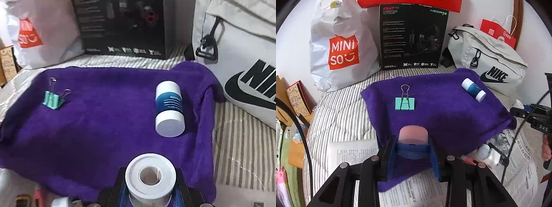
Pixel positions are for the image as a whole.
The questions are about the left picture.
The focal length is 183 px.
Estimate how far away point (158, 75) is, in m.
0.28
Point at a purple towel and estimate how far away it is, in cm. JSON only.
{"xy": [102, 118], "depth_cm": 26.6}
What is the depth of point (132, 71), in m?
0.29
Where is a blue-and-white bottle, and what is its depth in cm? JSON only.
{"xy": [169, 109], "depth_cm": 21.9}
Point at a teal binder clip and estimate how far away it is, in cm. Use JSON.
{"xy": [54, 100], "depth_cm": 28.6}
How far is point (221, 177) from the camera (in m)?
0.20
